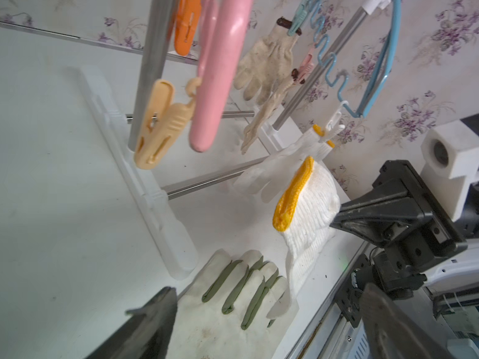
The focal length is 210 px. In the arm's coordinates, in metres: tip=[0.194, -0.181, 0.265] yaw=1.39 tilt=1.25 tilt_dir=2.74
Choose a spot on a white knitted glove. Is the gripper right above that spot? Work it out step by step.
White knitted glove: pixel (237, 337)
Going straight down, the gripper lands at: (155, 343)
Offset right in the image ~ 0.105 m
Offset up in the image ~ 0.009 m
Image right, in the arm's axes = (cos(yaw), sin(yaw)) = (cos(1.39), sin(1.39)) = (0.180, 0.984)
Image up, in the arm's axes = (-sin(yaw), cos(yaw)) = (-0.984, 0.180)
Move = offset right * image right + offset up * image up = 0.105 * (0.180, 0.984) + 0.009 * (-0.984, 0.180) = (0.010, 0.105) m
Goal = tip + move = (0.194, -0.181) + (0.010, 0.105) = (0.204, -0.076) m
Length of the move = sqrt(0.010**2 + 0.105**2) = 0.105 m
Lined up (within 0.02 m)? 0.105 >= 0.02, so no
